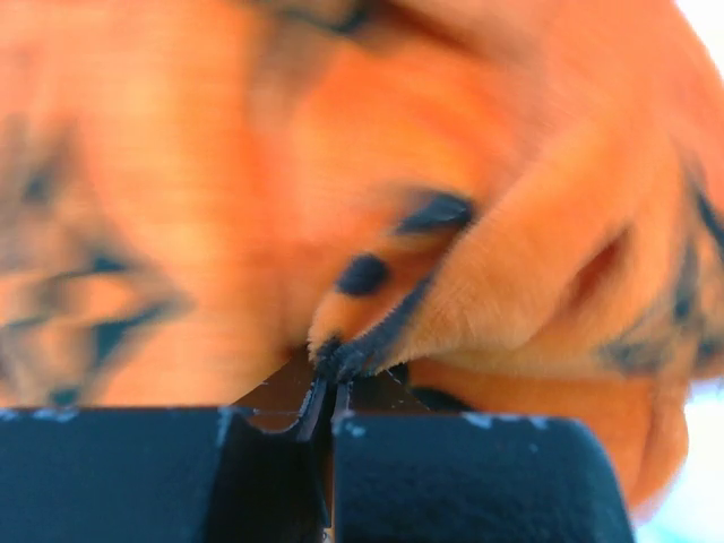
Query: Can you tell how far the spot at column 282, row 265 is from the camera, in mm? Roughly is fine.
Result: 125 mm.
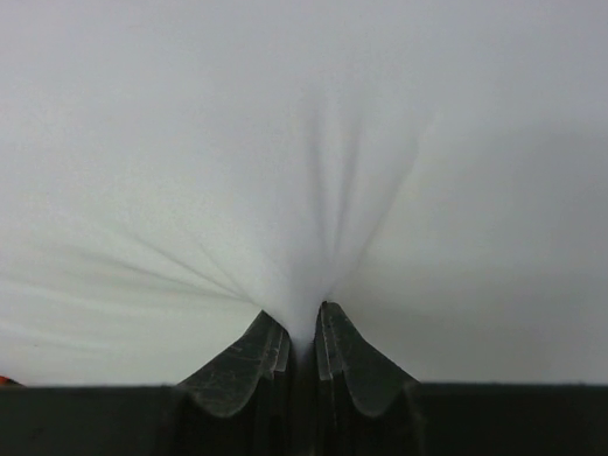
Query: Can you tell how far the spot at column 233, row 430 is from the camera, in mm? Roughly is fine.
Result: 42 mm.
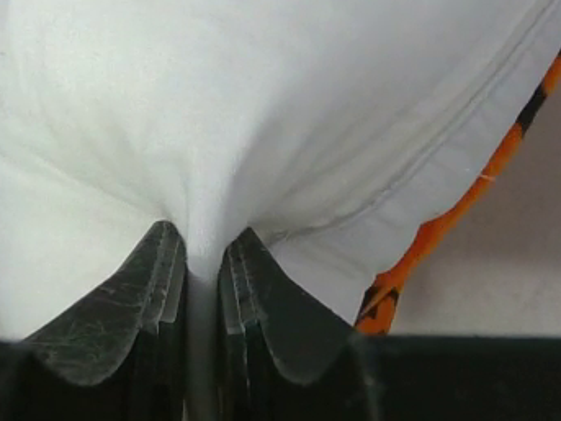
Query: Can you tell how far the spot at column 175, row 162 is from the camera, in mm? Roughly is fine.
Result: 134 mm.
